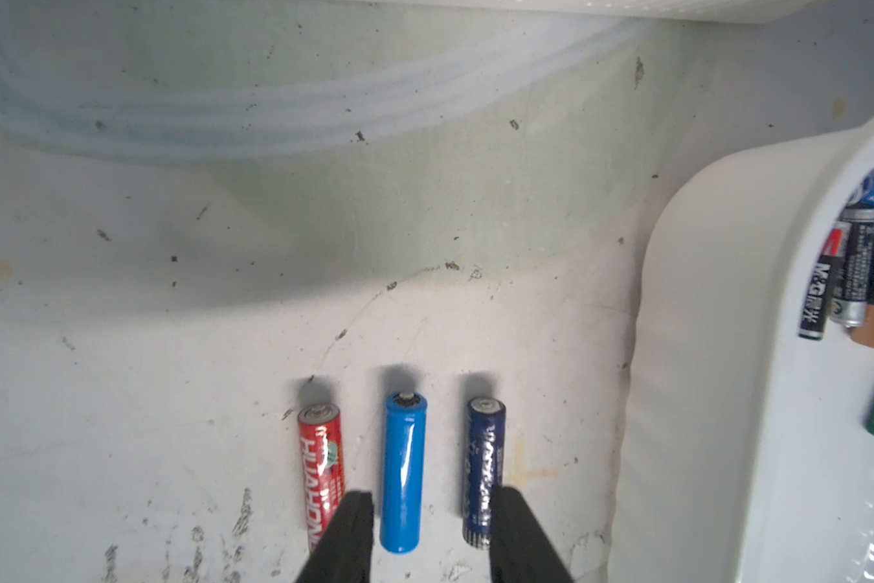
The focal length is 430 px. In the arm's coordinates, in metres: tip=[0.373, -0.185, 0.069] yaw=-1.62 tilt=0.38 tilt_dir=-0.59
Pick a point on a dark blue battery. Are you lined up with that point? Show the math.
Dark blue battery: at (485, 443)
Going straight down, the gripper lands at: (400, 377)
Error right in the picture ≈ 0.027 m
Error up in the picture ≈ -0.021 m
Picture right, in the arm's axes = (cos(yaw), sin(yaw)) = (cos(-1.62), sin(-1.62)) = (-0.049, -0.999)
Picture up, in the arm's axes = (-sin(yaw), cos(yaw)) = (0.999, -0.049)
Move = error right × picture right + error up × picture up = 0.027 × (-0.049, -0.999) + (-0.021) × (0.999, -0.049) = (-0.022, -0.026) m
New position = tip + move = (0.373, -0.185) + (-0.022, -0.026) = (0.351, -0.211) m
Distance to move = √((-0.022)² + (-0.026)²) = 0.034 m
Lined up (within 0.02 m)? 0.034 ≥ 0.02, so no
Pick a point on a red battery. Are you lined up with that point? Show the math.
Red battery: at (321, 416)
Going straight down, the gripper lands at: (400, 377)
Error right in the picture ≈ -0.027 m
Error up in the picture ≈ -0.007 m
Picture right, in the arm's axes = (cos(yaw), sin(yaw)) = (cos(-1.62), sin(-1.62)) = (-0.049, -0.999)
Picture up, in the arm's axes = (-sin(yaw), cos(yaw)) = (0.999, -0.049)
Move = error right × picture right + error up × picture up = -0.027 × (-0.049, -0.999) + (-0.007) × (0.999, -0.049) = (-0.006, 0.027) m
New position = tip + move = (0.373, -0.185) + (-0.006, 0.027) = (0.367, -0.158) m
Distance to move = √((-0.006)² + 0.027²) = 0.028 m
Lined up (within 0.02 m)? 0.028 ≥ 0.02, so no
